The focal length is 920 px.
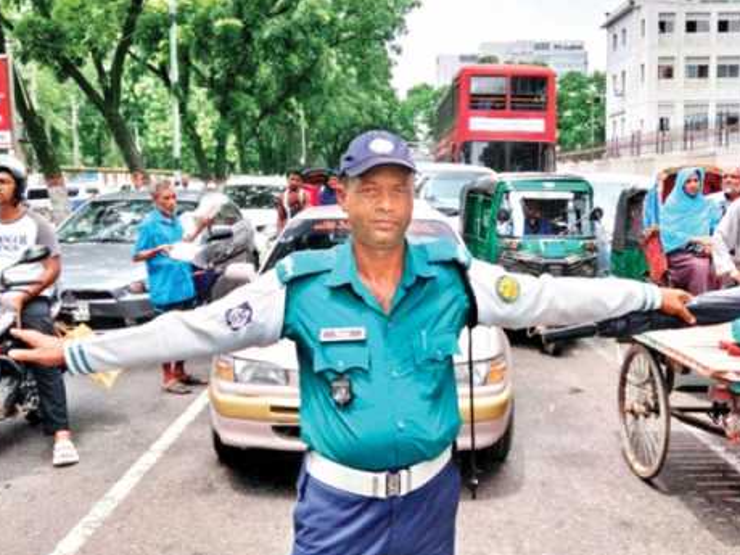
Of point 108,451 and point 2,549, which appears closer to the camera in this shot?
point 2,549

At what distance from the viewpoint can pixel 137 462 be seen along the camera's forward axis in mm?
5694

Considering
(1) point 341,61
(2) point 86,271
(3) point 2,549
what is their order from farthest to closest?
(1) point 341,61 > (2) point 86,271 > (3) point 2,549

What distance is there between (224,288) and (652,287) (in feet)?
14.5

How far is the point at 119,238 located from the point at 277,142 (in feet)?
121

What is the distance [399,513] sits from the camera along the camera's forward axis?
2378 mm

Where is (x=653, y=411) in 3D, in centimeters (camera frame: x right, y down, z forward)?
(161, 76, 518)

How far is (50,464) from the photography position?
5.71m

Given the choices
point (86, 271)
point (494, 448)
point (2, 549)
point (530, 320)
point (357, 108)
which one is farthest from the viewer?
point (357, 108)

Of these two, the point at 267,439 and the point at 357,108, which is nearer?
the point at 267,439

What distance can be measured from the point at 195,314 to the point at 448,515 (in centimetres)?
87

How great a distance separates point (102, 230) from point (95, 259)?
1142mm

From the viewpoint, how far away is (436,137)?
32.5 meters

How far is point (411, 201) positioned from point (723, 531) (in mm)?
2958

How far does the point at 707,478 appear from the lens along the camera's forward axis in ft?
17.4

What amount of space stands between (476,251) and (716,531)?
23.3 ft

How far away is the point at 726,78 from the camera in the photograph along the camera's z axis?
186 ft

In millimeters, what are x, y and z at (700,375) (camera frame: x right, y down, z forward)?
(1785, 530, 4932)

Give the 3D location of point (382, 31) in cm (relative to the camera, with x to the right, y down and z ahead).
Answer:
(38, -778, 2905)

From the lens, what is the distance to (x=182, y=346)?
242cm

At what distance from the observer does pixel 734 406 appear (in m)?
4.41

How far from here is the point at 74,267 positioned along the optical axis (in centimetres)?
929

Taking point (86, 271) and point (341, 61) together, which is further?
point (341, 61)
